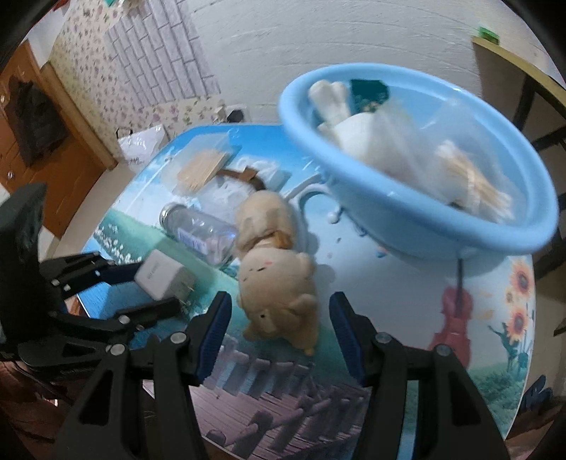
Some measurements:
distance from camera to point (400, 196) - 74mm
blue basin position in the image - (406, 230)
